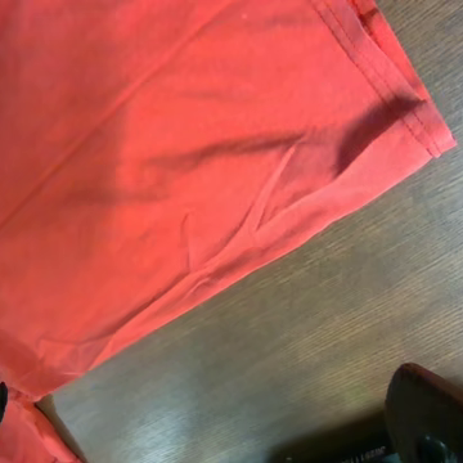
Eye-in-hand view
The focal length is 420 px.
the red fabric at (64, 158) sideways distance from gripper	left by 9.9 centimeters
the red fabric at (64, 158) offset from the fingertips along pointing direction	23.4 centimeters
